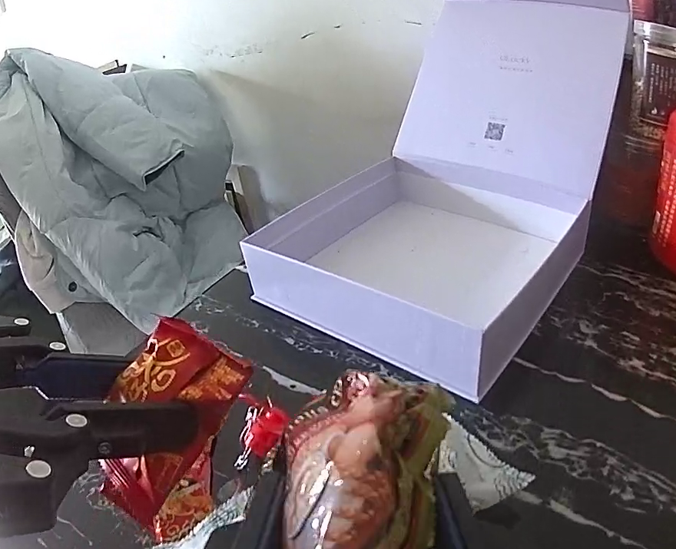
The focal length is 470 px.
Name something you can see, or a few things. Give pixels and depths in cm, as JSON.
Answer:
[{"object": "brown cereal sachet", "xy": [354, 505], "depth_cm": 7.9}]

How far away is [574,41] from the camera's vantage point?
40.5 cm

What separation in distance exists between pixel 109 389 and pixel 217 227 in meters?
0.847

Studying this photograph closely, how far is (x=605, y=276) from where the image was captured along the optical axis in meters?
0.385

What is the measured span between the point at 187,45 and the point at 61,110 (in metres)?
0.328

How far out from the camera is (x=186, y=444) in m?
0.159

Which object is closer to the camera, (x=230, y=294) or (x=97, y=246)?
(x=230, y=294)

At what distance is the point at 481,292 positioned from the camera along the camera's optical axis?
1.247 ft

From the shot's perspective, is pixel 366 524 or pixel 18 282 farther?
pixel 18 282

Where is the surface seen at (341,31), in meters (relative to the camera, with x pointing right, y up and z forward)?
(0.002, 0.412, 0.722)

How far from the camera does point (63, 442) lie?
11.3 centimetres

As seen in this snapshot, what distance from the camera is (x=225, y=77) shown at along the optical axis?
0.926 m

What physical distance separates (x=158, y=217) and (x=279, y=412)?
71.6 centimetres

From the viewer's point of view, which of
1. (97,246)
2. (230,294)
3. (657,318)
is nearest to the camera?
(657,318)

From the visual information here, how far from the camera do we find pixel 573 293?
1.208 ft

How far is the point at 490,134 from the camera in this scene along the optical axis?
1.480 ft

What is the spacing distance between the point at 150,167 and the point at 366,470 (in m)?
0.823

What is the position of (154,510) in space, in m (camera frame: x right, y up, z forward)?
(-0.072, -0.087, 0.155)
